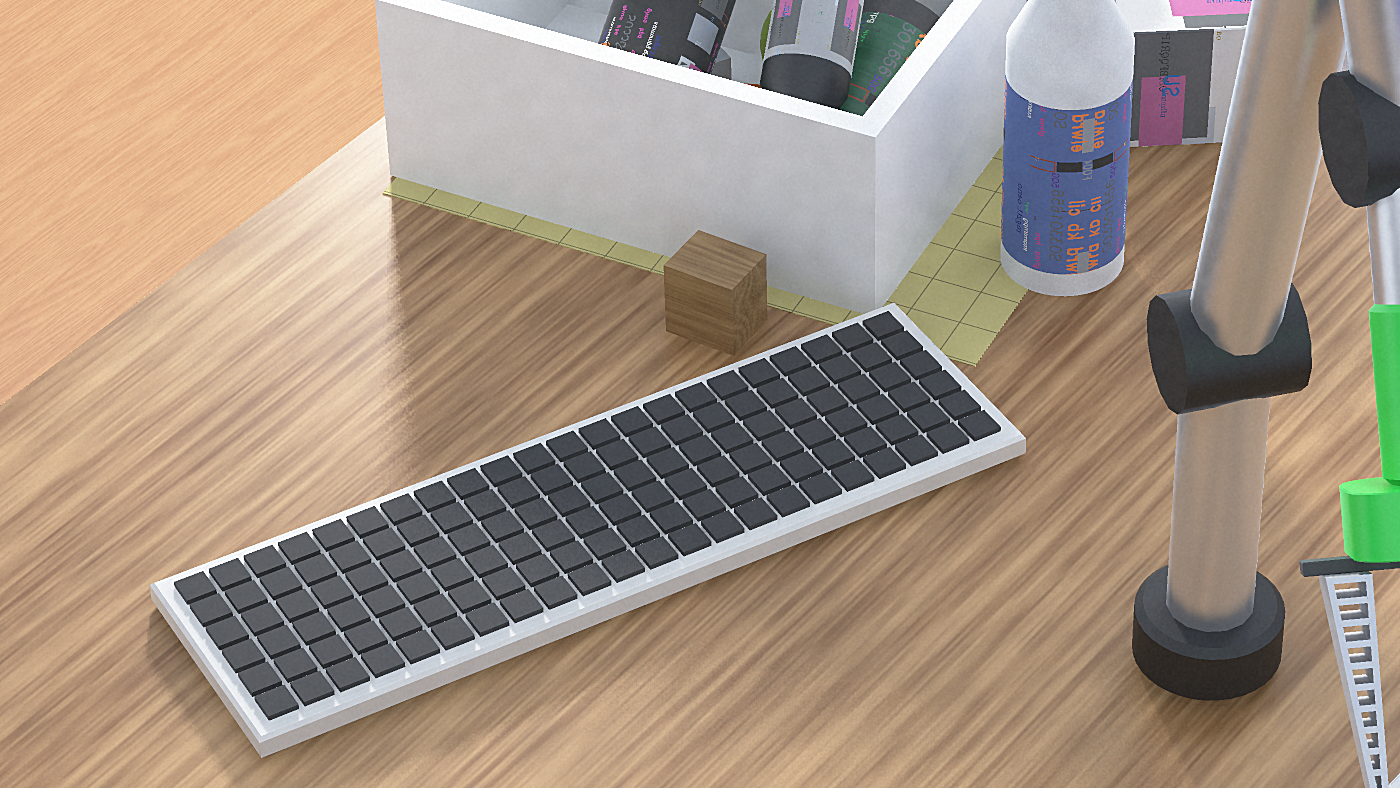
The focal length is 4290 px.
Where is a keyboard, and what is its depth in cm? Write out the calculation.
Pixel: (579, 526)
Edge pixels: (202, 672), (959, 370)
Size in pixels = sqrt((959 - 202)^2 + (672 - 370)^2) = 815 px
True size: about 43.5 cm
Distance from the camera = focal length * true size / size in pixels = 4290 * 43.5 / 815 = 229.0 cm
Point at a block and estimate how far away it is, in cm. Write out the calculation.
Pixel: (715, 292)
Edge pixels: (664, 274), (766, 311)
Size in pixels = sqrt((766 - 664)^2 + (311 - 274)^2) = 109 px
True size: about 6.0 cm
Distance from the camera = focal length * true size / size in pixels = 4290 * 6.0 / 109 = 236.1 cm
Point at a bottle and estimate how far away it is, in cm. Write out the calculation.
Pixel: (812, 49)
Edge pixels: (767, 41), (854, 55)
Size in pixels = sqrt((854 - 767)^2 + (55 - 41)^2) = 88 px
True size: about 4.7 cm
Distance from the camera = focal length * true size / size in pixels = 4290 * 4.7 / 88 = 229.1 cm
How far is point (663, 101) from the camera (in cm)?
228.1
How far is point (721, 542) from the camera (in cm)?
214.8
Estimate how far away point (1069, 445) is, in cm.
222.1
